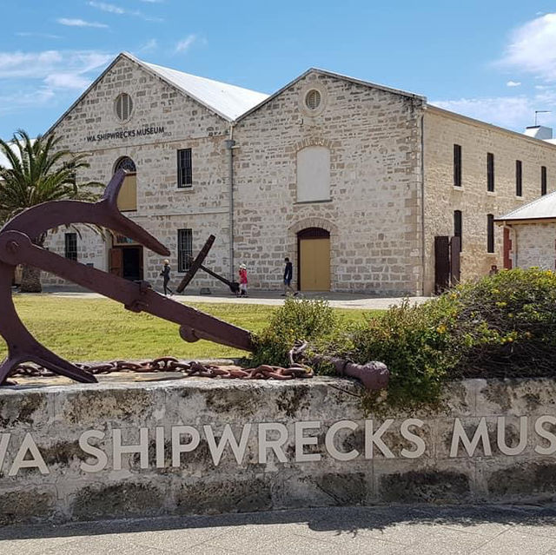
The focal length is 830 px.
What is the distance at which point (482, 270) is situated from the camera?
32.8m

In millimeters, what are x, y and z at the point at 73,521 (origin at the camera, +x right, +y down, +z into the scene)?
(-1194, 1425, 4836)

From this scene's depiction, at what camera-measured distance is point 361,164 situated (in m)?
29.5

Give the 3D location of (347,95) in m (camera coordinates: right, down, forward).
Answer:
(2.46, -6.50, 29.53)

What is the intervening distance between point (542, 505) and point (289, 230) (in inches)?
1038

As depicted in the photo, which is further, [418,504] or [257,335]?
[257,335]

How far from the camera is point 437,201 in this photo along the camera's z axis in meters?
29.6

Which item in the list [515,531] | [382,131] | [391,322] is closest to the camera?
[515,531]

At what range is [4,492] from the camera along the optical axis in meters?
4.81

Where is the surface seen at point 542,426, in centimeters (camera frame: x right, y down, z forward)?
(169, 95, 530)

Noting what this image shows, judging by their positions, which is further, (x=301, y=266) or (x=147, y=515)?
(x=301, y=266)

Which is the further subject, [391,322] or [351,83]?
[351,83]

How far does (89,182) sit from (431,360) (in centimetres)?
3042

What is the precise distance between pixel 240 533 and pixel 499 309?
91.5 inches

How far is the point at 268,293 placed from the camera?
101 feet

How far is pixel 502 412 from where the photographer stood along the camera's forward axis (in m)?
5.27

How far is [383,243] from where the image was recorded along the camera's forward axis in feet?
95.7

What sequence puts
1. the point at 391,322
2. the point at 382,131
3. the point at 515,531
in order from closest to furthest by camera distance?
the point at 515,531 < the point at 391,322 < the point at 382,131

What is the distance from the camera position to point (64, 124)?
3706 cm

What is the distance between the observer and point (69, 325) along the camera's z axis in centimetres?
1466

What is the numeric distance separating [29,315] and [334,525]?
1397cm

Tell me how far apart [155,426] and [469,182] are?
2847 centimetres

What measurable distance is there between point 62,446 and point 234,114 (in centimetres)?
3047
